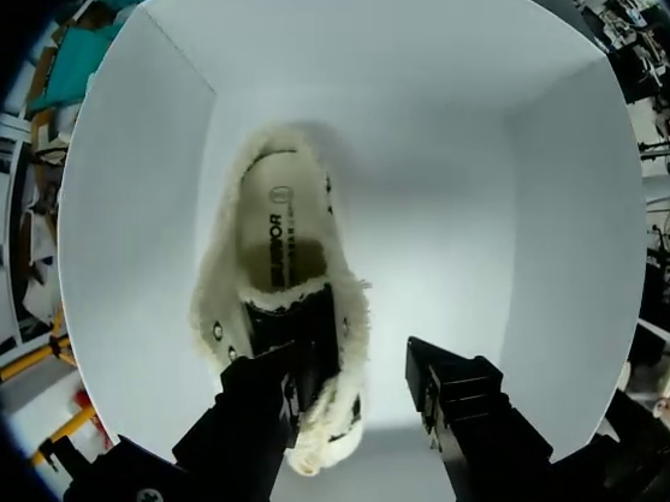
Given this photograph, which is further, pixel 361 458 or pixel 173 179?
pixel 361 458

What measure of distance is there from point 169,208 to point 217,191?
0.155 ft

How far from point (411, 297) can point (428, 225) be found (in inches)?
2.42

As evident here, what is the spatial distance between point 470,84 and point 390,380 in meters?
0.27

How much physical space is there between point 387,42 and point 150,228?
7.73 inches

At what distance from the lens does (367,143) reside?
192 mm

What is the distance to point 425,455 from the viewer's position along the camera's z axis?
0.623ft

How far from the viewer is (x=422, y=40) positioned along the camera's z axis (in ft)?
0.38

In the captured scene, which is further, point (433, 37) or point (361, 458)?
point (361, 458)

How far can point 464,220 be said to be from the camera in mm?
198

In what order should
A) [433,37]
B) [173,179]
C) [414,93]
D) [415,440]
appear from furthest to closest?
[415,440], [414,93], [173,179], [433,37]

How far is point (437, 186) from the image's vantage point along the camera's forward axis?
0.641 ft

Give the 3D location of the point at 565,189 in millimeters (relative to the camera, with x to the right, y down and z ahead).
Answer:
(171, -47, 127)

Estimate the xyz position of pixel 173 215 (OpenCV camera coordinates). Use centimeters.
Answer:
(-11.9, -2.6, 15.9)

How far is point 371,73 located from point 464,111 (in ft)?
0.32

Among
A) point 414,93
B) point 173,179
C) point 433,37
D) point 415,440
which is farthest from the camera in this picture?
point 415,440

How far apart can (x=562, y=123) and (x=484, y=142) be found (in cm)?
8.3

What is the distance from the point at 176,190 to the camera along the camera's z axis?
15.8cm

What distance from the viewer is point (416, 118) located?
0.624ft

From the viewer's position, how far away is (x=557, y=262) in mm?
141

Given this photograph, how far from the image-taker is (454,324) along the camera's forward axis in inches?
8.04

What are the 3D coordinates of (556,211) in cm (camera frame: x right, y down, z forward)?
(17.1, -3.1, 14.1)

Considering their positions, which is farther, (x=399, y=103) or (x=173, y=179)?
(x=399, y=103)
